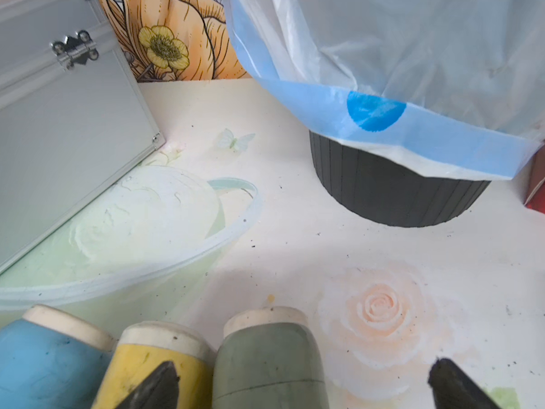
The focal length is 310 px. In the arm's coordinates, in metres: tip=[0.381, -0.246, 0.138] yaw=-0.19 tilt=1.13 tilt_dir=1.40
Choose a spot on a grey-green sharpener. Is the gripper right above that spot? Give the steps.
Grey-green sharpener: pixel (269, 391)
Spot straight below the gripper: (313, 404)
Offset right in the image ≈ -0.019 m
Offset up in the image ≈ 0.004 m
Image right, in the arm's axes = (cos(yaw), sin(yaw)) = (cos(-0.19), sin(-0.19)) = (0.982, -0.189)
Image up, in the arm's axes = (-sin(yaw), cos(yaw)) = (0.189, 0.982)
Move = offset right × image right + offset up × image up = -0.019 × (0.982, -0.189) + 0.004 × (0.189, 0.982) = (-0.018, 0.008) m
New position = tip + move = (0.381, -0.246) + (-0.018, 0.008) = (0.363, -0.238) m
Length of the move = √((-0.018)² + 0.008²) = 0.01970 m
Lined up (within 0.02 m)? 0.01970 < 0.02, so yes
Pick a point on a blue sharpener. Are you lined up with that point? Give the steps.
Blue sharpener: pixel (16, 395)
Spot straight below the gripper: (313, 404)
Offset right in the image ≈ -0.137 m
Offset up in the image ≈ 0.003 m
Image right, in the arm's axes = (cos(yaw), sin(yaw)) = (cos(-0.19), sin(-0.19)) = (0.982, -0.189)
Image up, in the arm's axes = (-sin(yaw), cos(yaw)) = (0.189, 0.982)
Move = offset right × image right + offset up × image up = -0.137 × (0.982, -0.189) + 0.003 × (0.189, 0.982) = (-0.134, 0.029) m
New position = tip + move = (0.381, -0.246) + (-0.134, 0.029) = (0.247, -0.217) m
Length of the move = √((-0.134)² + 0.029²) = 0.137 m
Lined up (within 0.02 m)? 0.137 ≥ 0.02, so no
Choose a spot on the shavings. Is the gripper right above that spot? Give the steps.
Shavings: pixel (509, 309)
Spot straight below the gripper: (313, 404)
Offset right in the image ≈ 0.153 m
Offset up in the image ≈ 0.069 m
Image right, in the arm's axes = (cos(yaw), sin(yaw)) = (cos(-0.19), sin(-0.19)) = (0.982, -0.189)
Image up, in the arm's axes = (-sin(yaw), cos(yaw)) = (0.189, 0.982)
Move = offset right × image right + offset up × image up = 0.153 × (0.982, -0.189) + 0.069 × (0.189, 0.982) = (0.163, 0.039) m
New position = tip + move = (0.381, -0.246) + (0.163, 0.039) = (0.544, -0.207) m
Length of the move = √(0.163² + 0.039²) = 0.168 m
Lined up (within 0.02 m)? 0.168 ≥ 0.02, so no
